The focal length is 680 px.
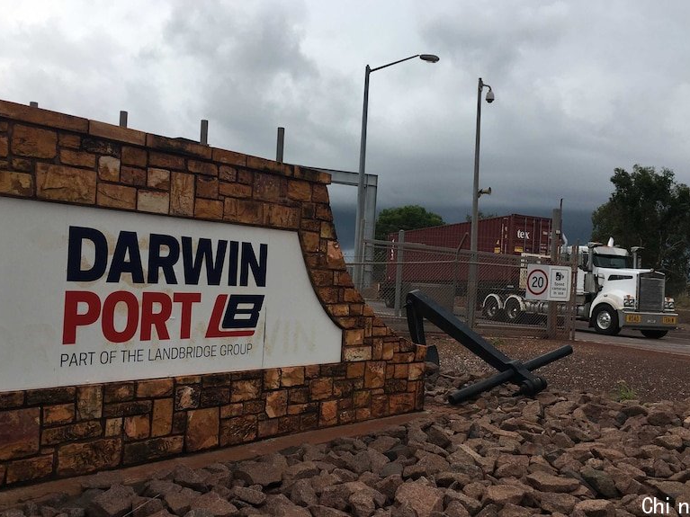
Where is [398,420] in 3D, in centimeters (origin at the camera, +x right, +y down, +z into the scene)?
(43, 128, 533)

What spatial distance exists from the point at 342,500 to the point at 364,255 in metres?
9.65

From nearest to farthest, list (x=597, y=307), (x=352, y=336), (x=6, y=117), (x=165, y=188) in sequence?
1. (x=6, y=117)
2. (x=165, y=188)
3. (x=352, y=336)
4. (x=597, y=307)

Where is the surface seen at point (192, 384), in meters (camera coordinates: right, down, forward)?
(-0.91, 0.75, 4.06)

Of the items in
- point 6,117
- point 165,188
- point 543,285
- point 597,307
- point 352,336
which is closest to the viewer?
point 6,117

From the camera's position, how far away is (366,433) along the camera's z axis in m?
5.01

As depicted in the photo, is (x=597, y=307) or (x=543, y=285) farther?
(x=597, y=307)

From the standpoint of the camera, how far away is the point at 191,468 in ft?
12.8

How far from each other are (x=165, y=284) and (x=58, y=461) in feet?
3.65

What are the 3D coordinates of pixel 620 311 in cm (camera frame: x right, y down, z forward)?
(756, 146, 1850)

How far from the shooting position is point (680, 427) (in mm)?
5547

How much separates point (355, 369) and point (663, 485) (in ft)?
7.11

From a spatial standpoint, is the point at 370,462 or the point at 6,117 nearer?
the point at 6,117

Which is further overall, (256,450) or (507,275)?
(507,275)

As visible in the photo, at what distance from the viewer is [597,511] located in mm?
3622

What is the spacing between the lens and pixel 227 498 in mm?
3565

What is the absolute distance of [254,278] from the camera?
4.51 m

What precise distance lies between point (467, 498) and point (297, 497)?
930mm

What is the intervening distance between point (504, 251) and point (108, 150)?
19055 millimetres

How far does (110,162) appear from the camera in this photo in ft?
12.1

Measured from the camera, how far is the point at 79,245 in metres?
3.61

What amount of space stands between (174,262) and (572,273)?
11321mm

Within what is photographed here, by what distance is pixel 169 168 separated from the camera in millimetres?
3953
